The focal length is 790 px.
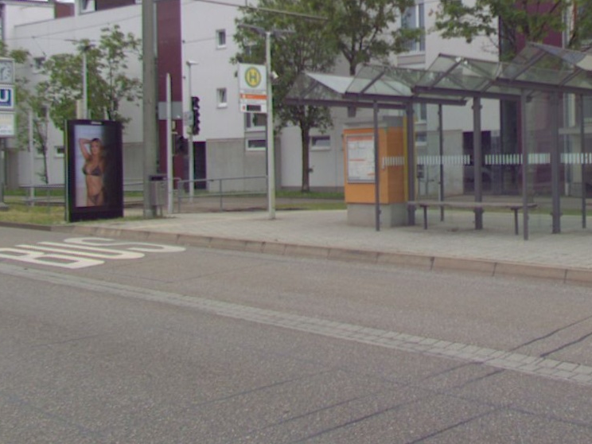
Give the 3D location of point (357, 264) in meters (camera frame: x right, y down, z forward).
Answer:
(0.89, 0.59, 11.31)

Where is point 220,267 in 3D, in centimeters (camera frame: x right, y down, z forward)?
(-107, 63, 1186)

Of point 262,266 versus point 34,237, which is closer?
point 262,266

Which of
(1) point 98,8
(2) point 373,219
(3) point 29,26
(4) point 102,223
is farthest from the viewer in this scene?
(3) point 29,26

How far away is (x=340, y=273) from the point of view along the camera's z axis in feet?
35.3

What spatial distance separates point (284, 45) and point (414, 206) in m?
17.8

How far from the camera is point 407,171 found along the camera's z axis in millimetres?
14620

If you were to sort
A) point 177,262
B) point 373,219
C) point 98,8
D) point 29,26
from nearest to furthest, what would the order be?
1. point 177,262
2. point 373,219
3. point 98,8
4. point 29,26

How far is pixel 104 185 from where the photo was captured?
20.5 meters

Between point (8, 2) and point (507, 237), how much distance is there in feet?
142

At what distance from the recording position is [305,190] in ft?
108

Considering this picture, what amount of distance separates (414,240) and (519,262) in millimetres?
2871

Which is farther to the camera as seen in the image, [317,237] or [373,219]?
[373,219]

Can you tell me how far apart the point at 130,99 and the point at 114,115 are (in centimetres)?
110

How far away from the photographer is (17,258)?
14332 mm

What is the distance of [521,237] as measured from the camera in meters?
12.1

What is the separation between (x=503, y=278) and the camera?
9463 mm

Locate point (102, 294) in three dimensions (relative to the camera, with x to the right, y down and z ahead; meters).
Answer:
(-2.28, 0.83, 9.98)

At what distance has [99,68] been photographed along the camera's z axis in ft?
129

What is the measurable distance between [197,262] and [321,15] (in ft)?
53.6

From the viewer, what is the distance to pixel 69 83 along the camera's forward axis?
122ft

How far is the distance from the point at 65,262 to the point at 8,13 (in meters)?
39.4

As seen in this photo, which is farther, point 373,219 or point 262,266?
point 373,219
